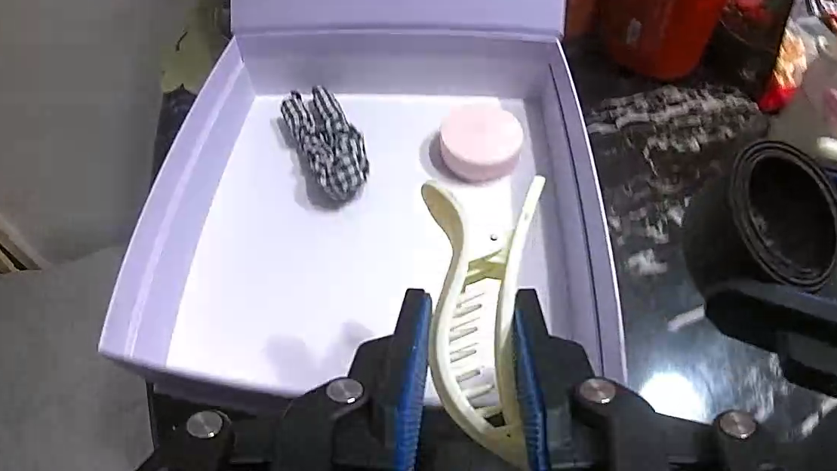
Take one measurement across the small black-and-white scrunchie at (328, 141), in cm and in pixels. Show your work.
Physical span ≈ 3.5 cm
Opposite edges: (303, 155), (355, 127)
Span in pixels = √((355 − 303)² + (155 − 127)²) = 59 px
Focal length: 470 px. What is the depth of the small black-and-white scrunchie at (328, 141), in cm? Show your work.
Distance from the camera = focal length × physical span ÷ span in pixels = 470 × 3.5 ÷ 59 = 27.9 cm
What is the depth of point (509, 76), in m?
0.31
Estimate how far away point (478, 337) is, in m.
0.13
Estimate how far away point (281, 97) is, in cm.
31.6
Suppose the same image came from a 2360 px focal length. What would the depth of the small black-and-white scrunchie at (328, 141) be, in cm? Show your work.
Distance from the camera = focal length × physical span ÷ span in pixels = 2360 × 3.5 ÷ 59 = 140.0 cm
